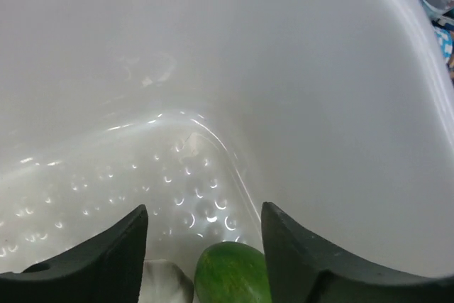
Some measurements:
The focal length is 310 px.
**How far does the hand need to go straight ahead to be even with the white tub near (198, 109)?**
About 0.096 m along the axis.

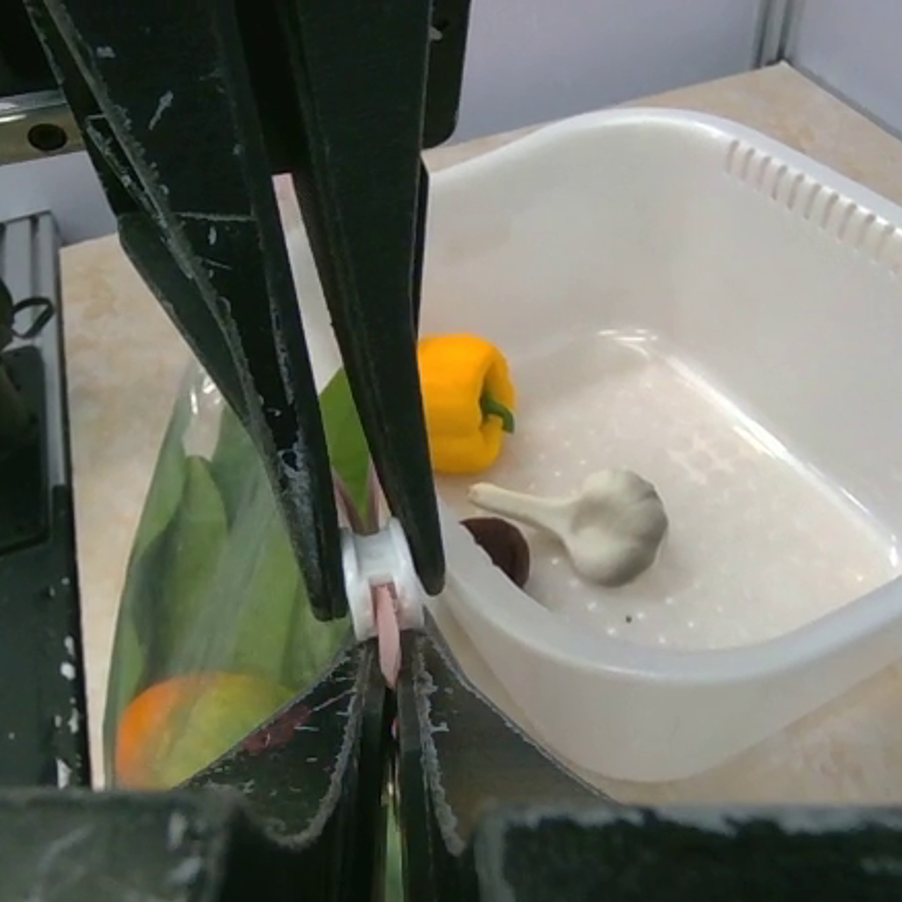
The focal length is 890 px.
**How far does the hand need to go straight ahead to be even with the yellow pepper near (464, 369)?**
About 0.297 m along the axis.

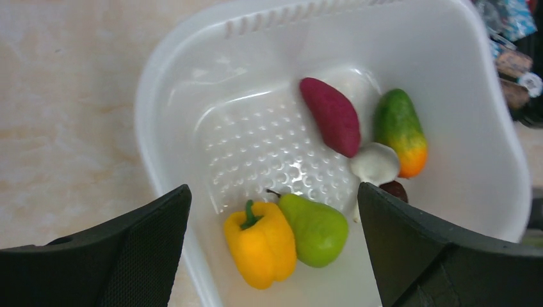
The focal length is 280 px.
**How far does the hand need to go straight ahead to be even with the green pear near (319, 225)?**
About 0.053 m along the axis.

